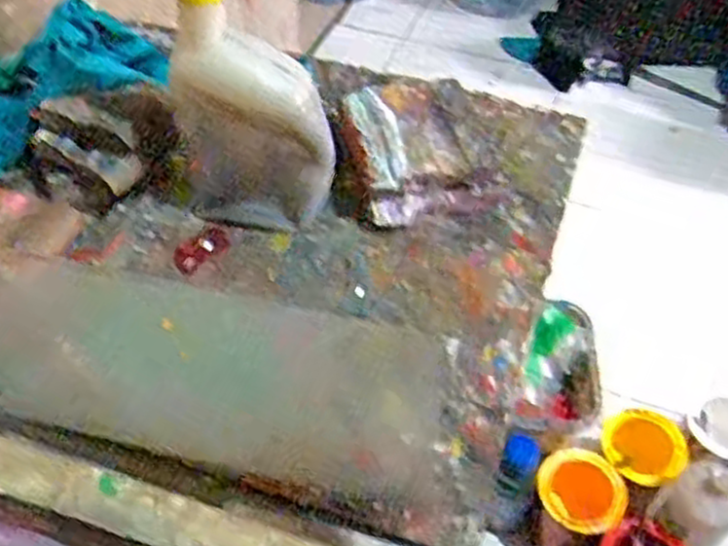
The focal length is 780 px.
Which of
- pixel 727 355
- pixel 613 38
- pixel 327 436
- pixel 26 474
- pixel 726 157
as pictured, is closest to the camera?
pixel 26 474

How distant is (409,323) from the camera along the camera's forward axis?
0.56 m

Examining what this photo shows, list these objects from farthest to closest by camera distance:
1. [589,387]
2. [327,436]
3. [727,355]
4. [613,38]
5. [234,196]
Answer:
1. [613,38]
2. [727,355]
3. [589,387]
4. [234,196]
5. [327,436]

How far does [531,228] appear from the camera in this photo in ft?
2.04

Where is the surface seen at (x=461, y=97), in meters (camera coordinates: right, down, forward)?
(0.084, -0.151, 0.664)

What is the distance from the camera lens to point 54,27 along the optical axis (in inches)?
26.06

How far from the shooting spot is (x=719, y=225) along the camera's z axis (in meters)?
1.49

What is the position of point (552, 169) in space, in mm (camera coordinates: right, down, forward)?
(161, -89, 661)

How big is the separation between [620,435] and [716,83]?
2.915 ft

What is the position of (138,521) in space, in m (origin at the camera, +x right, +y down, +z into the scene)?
(-0.124, 0.137, 0.439)

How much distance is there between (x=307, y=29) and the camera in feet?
5.66

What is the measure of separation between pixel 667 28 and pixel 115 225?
1524 millimetres

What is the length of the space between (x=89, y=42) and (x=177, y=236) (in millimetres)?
197

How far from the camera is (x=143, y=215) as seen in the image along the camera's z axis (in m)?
0.63

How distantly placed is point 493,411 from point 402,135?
0.23 metres

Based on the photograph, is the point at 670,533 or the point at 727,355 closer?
the point at 670,533

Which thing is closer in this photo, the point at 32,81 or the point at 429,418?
the point at 429,418

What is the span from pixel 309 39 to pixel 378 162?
1213mm

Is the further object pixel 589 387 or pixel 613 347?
pixel 613 347

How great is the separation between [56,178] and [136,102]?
89 millimetres

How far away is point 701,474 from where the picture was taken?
0.95 m

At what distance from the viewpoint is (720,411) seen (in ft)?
3.43

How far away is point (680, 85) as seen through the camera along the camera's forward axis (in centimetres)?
162.2
